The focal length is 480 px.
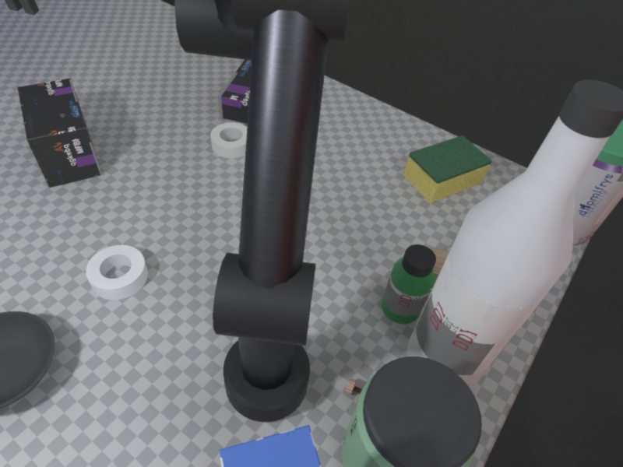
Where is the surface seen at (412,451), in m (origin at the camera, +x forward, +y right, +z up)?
(0.307, 0.065, -0.141)

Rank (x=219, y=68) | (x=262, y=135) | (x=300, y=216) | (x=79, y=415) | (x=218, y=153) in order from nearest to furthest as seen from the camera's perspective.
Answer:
(x=262, y=135) → (x=300, y=216) → (x=79, y=415) → (x=218, y=153) → (x=219, y=68)

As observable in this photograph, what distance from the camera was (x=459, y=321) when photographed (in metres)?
0.374

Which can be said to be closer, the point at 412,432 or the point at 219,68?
the point at 412,432

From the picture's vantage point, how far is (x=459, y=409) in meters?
0.327

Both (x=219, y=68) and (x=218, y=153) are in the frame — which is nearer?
(x=218, y=153)

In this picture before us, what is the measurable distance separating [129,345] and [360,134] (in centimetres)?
43.8

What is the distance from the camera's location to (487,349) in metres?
0.388

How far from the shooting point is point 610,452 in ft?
4.280

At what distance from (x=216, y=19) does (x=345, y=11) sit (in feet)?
0.334

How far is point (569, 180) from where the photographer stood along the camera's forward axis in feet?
0.914

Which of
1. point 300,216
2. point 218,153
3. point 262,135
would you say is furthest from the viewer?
point 218,153

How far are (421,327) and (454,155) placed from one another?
0.288 m

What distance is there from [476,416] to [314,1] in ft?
0.925

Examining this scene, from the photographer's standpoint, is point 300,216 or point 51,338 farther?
point 51,338

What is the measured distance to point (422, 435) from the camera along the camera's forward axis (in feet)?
1.030

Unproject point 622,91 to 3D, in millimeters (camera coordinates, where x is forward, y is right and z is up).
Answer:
(257, 168, 77)

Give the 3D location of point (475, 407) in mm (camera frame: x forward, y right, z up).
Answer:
(329, 114, -121)

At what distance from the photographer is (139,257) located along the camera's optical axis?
1.674ft

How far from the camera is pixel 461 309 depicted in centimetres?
36.5

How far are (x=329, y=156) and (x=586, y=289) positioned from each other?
1410 mm

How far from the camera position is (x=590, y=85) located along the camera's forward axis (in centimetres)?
25.9

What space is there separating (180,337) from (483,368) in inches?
11.32
